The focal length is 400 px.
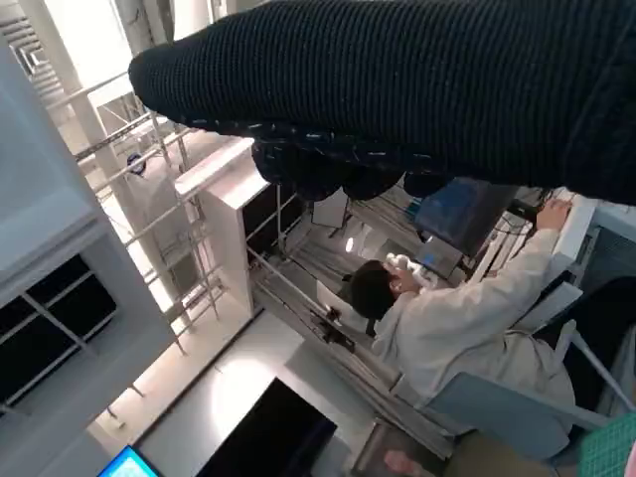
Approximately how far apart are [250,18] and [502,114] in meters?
0.047

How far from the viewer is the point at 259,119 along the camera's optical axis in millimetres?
76

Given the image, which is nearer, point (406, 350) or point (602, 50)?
point (602, 50)

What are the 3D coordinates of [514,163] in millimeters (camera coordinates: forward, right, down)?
(61, 30, -11)

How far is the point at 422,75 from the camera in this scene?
6.2 centimetres

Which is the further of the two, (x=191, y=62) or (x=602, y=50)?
(x=191, y=62)

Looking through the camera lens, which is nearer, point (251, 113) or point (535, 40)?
point (535, 40)

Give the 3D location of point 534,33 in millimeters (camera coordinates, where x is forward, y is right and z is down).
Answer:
(55, 30, -28)

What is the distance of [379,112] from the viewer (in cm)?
6.6

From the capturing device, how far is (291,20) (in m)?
0.069

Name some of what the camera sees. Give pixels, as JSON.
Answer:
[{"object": "seated person", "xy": [457, 318]}]

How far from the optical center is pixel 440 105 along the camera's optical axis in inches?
2.45

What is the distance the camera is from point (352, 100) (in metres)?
0.067

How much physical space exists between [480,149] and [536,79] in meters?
0.012

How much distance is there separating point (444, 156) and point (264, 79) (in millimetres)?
34

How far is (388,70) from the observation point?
6.3 centimetres

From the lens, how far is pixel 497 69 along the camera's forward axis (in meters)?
0.057
